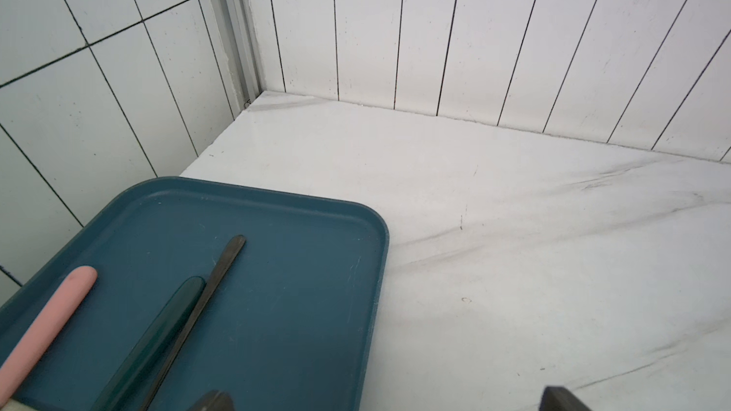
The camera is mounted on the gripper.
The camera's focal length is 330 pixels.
<question>On which side of the dark-blue tray at (288, 307) does the gripper appear in the picture, right or left?</question>
<answer>right</answer>
<question>Would the fingertips overshoot the dark-blue tray at (288, 307) if the gripper advanced 0.2 meters?</question>
<answer>Yes.</answer>
